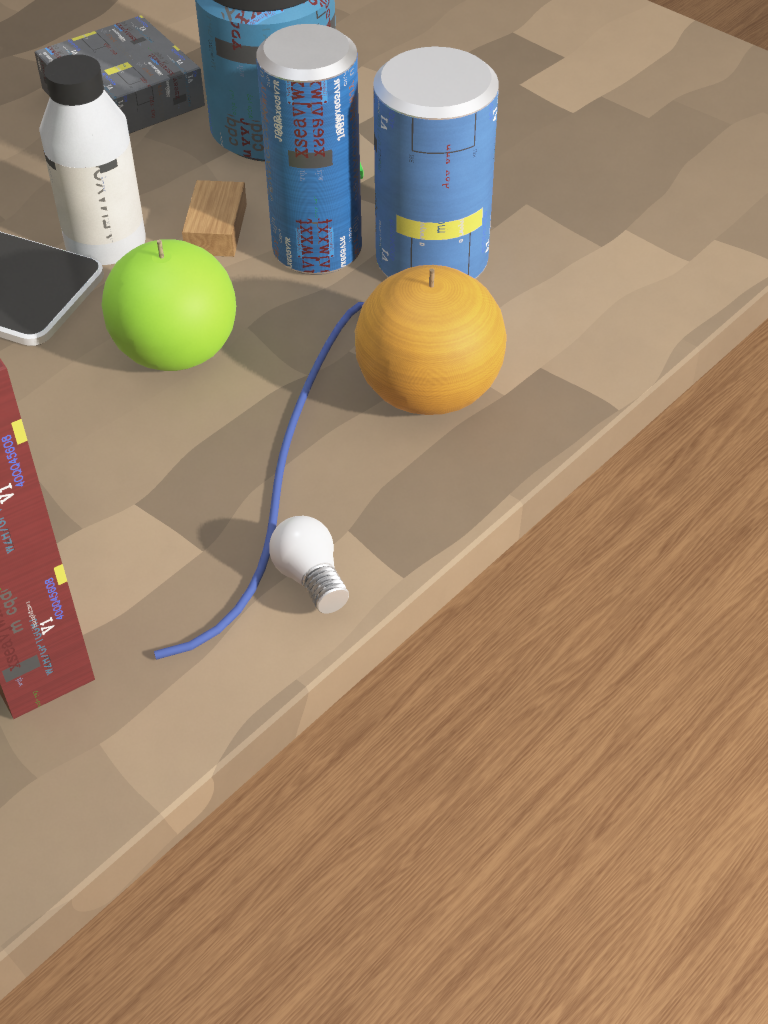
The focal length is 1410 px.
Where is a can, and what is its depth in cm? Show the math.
Location: (311, 146)
Endpoints: (304, 24), (322, 274)
Size in pixels = sqrt((322 - 304)^2 + (274 - 24)^2) = 251 px
True size ≈ 13.9 cm
Depth = focal length * true size / size in pixels = 1410 * 13.9 / 251 = 78.1 cm
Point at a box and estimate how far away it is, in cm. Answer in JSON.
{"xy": [136, 71], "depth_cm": 91.5}
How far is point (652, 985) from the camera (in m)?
1.25
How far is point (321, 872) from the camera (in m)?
1.33
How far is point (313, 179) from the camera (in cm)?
76.8
